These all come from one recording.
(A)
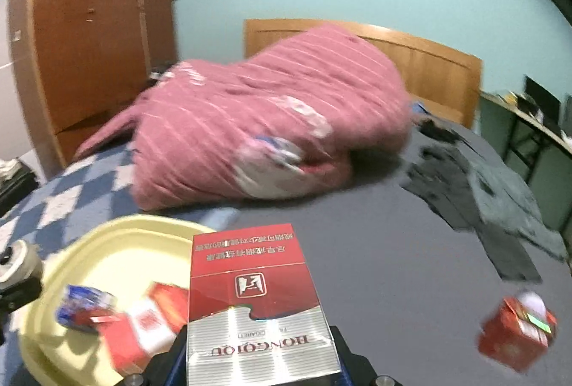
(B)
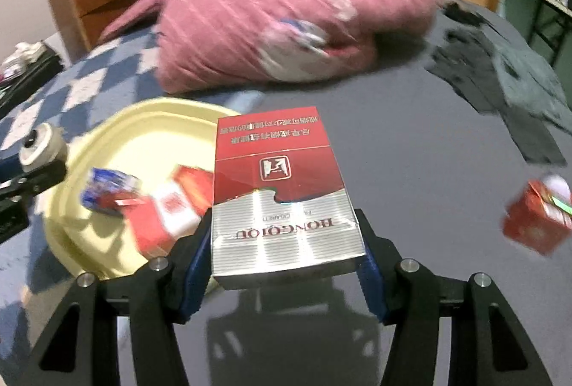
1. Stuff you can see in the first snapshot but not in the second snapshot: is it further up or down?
up
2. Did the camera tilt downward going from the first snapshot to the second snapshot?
yes
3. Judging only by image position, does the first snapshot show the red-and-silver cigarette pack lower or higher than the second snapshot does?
lower
